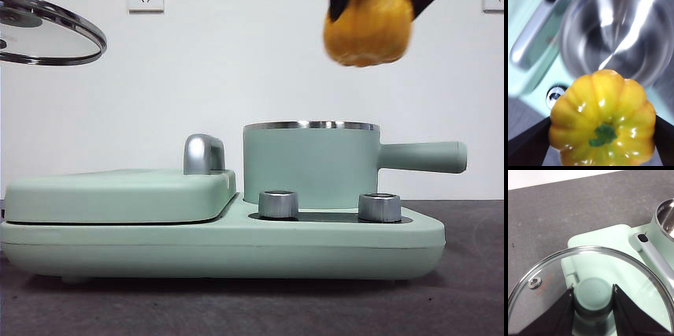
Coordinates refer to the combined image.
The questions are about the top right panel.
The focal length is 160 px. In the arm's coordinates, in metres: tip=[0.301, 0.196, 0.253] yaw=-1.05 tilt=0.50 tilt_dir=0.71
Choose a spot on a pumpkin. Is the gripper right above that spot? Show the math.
Pumpkin: pixel (602, 119)
Where the gripper would land: (602, 119)
Offset right in the image ~ 0.002 m
Offset up in the image ~ 0.003 m
Image right, in the arm's axes = (cos(yaw), sin(yaw)) = (cos(-1.05), sin(-1.05)) = (0.498, -0.867)
Image up, in the arm's axes = (-sin(yaw), cos(yaw)) = (0.867, 0.498)
Move = offset right * image right + offset up * image up = 0.002 * (0.498, -0.867) + 0.003 * (0.867, 0.498) = (0.004, 0.000) m
New position = tip + move = (0.301, 0.196) + (0.004, 0.000) = (0.305, 0.196) m
Length of the move = sqrt(0.004**2 + 0.000**2) = 0.004 m
Lined up (within 0.02 m)? 0.004 < 0.02, so yes
